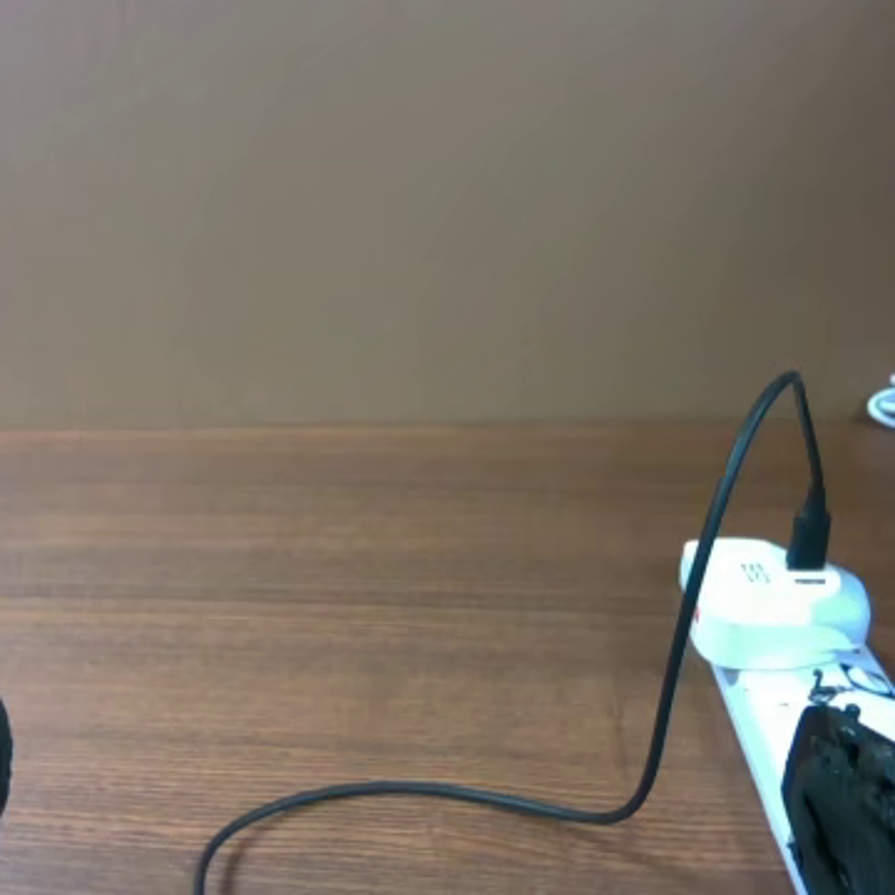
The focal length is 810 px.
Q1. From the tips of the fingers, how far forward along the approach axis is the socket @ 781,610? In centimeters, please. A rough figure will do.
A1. 20

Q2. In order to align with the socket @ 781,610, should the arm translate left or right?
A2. right

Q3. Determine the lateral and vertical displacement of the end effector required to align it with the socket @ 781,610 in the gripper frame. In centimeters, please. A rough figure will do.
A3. right 15, down 12

